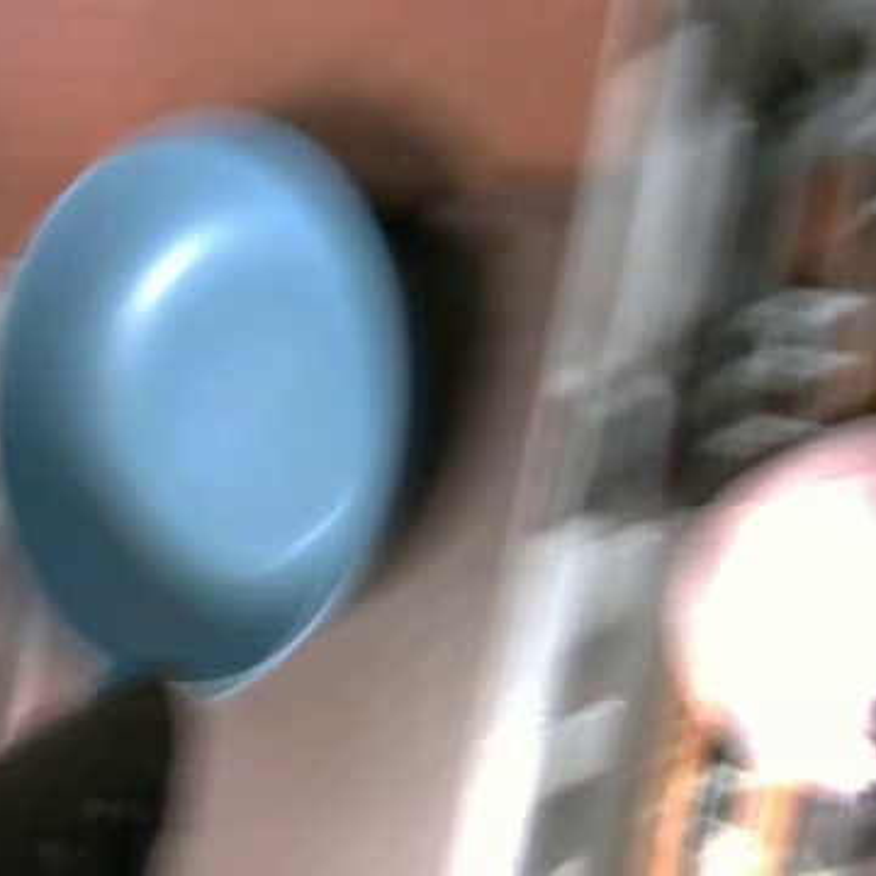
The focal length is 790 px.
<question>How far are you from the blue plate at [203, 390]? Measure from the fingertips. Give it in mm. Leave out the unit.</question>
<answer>271</answer>
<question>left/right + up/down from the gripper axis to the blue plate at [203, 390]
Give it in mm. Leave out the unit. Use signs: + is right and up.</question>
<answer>[-132, -48]</answer>
